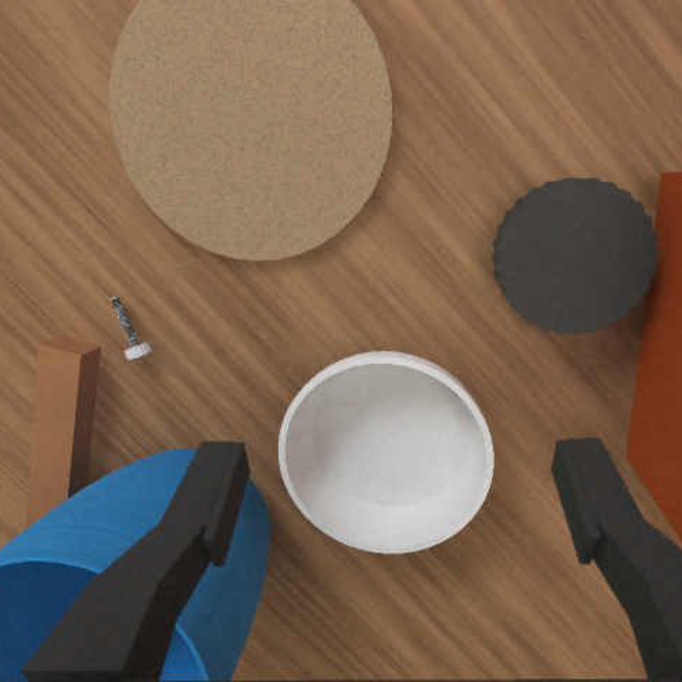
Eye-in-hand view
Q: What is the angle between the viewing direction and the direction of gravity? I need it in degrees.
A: 19
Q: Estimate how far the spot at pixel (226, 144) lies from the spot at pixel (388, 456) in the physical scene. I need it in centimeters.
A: 13.5
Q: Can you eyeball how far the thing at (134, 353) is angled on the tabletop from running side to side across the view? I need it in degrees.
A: 71
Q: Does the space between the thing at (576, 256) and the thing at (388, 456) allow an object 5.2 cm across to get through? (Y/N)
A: N
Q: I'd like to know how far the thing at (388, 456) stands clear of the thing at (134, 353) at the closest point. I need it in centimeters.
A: 6.5
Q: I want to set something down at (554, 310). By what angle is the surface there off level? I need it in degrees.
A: 0
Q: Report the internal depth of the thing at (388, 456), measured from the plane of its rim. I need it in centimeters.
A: 2.0
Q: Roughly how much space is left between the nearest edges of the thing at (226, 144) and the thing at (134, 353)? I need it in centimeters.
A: 3.6
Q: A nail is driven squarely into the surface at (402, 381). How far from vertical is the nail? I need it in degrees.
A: 0
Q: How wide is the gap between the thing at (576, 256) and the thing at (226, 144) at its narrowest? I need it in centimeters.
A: 4.6
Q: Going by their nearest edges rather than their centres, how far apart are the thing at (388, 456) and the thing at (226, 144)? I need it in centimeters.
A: 4.3
